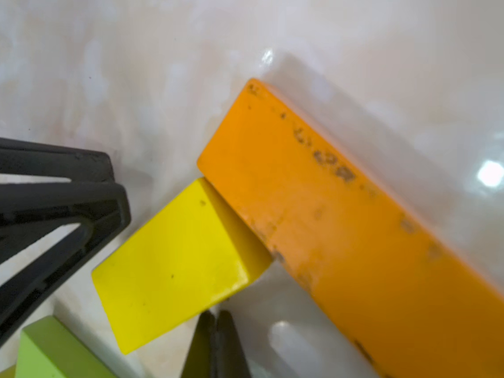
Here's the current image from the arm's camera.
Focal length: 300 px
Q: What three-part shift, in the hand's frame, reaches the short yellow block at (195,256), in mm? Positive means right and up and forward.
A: [-8, 30, 1]
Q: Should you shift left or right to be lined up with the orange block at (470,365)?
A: right
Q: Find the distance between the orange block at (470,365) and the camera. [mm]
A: 55
